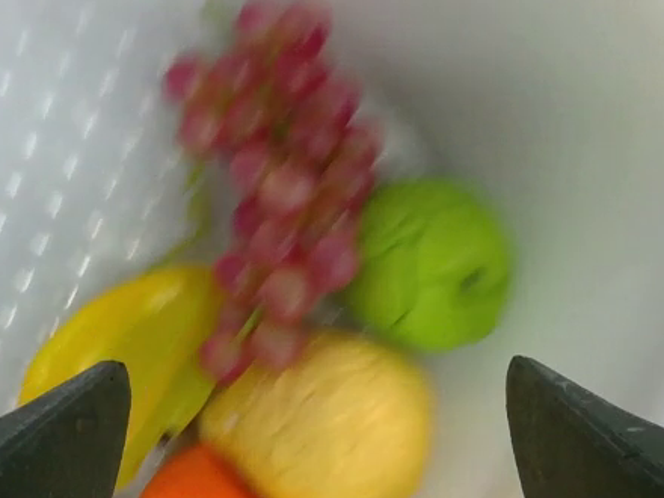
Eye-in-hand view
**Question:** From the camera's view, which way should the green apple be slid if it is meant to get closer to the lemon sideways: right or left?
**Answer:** Left

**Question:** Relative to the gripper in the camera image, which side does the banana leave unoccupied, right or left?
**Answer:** Right

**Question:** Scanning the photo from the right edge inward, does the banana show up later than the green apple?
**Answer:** Yes

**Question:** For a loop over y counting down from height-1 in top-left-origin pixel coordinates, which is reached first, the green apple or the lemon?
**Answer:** The lemon

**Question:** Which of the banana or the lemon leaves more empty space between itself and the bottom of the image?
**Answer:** The banana

